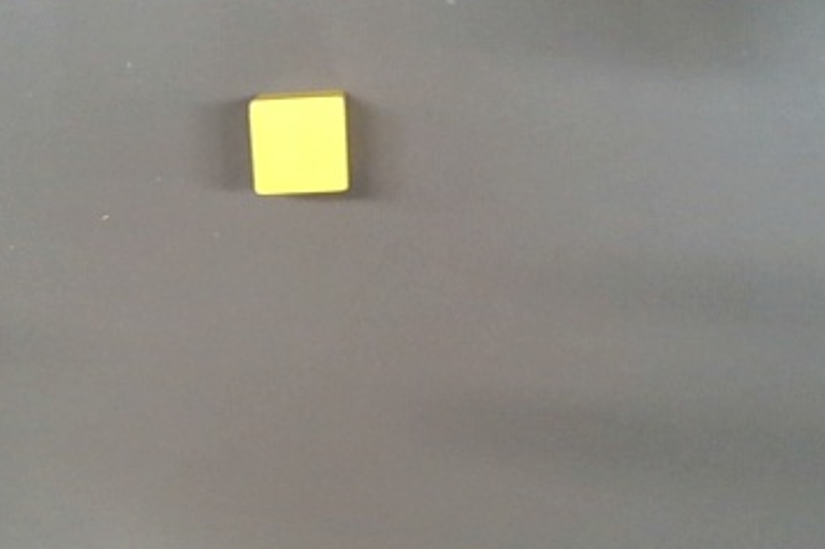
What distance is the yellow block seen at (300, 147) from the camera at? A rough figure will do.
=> Somewhere near 47 centimetres.
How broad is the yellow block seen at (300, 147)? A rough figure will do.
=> 5 centimetres, roughly.
